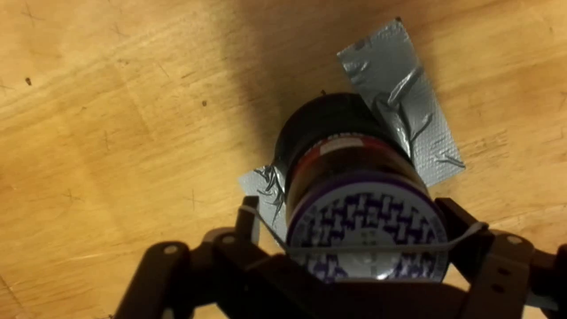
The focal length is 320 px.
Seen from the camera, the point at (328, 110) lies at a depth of 23.4 centimetres.
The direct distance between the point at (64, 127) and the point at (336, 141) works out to 23.4 centimetres.
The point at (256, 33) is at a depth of 23.8 centimetres.
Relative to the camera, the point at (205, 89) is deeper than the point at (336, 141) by 7.6 centimetres.
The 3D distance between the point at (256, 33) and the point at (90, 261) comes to 26.3 centimetres.
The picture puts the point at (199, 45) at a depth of 24.4 centimetres.
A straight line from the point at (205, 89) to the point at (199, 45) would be 3.2 centimetres long.
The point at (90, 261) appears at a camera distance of 31.3 centimetres.
